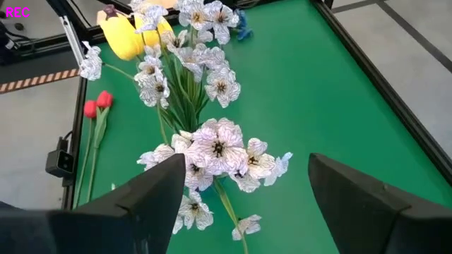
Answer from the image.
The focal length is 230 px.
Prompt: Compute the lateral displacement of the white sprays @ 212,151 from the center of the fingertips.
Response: About 0.8in to the left, I think.

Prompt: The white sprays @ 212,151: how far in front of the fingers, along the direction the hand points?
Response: Around 1.8in to go.

